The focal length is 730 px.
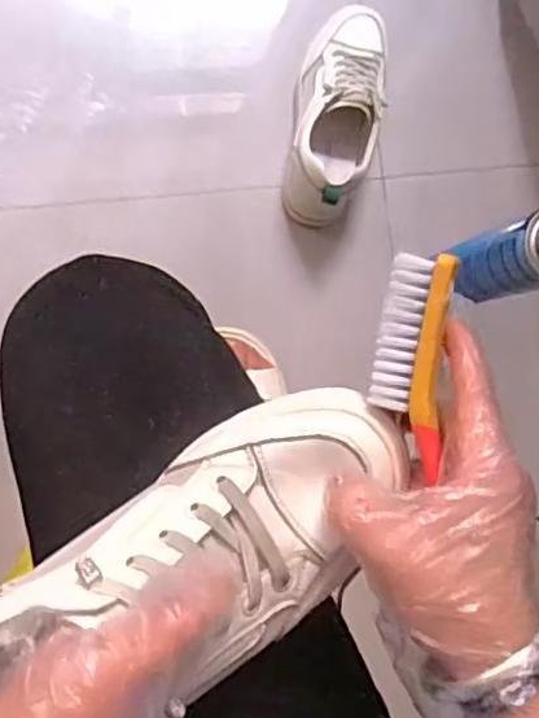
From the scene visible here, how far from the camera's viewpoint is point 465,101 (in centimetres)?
90.5

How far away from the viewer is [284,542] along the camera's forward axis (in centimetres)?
31.0

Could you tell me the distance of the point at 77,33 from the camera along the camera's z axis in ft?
2.375

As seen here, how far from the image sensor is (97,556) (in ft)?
0.898

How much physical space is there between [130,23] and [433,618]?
666mm

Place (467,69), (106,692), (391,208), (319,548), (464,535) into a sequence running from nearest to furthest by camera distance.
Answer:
1. (106,692)
2. (464,535)
3. (319,548)
4. (391,208)
5. (467,69)

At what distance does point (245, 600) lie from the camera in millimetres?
296

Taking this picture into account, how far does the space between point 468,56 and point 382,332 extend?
0.700 meters

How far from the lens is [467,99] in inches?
35.56

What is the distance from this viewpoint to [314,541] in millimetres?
312

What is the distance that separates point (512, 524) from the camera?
279 millimetres

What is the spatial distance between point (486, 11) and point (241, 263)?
0.435 m

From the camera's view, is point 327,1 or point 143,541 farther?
point 327,1

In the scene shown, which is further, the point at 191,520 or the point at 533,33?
the point at 533,33

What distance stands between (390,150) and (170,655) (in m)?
0.801

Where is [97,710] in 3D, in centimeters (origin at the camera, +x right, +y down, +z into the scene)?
(-5.4, 11.0, 22.8)

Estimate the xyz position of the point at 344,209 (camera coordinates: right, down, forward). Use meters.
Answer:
(0.080, -0.160, 0.777)

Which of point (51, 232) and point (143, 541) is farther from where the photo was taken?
point (51, 232)

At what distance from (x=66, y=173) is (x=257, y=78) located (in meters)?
0.243

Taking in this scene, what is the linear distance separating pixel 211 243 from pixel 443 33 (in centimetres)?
40.9

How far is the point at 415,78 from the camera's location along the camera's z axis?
901mm

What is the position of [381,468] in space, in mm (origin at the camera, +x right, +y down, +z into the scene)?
(48, 47, 313)

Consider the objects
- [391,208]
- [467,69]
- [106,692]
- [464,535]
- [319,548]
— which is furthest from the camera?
[467,69]
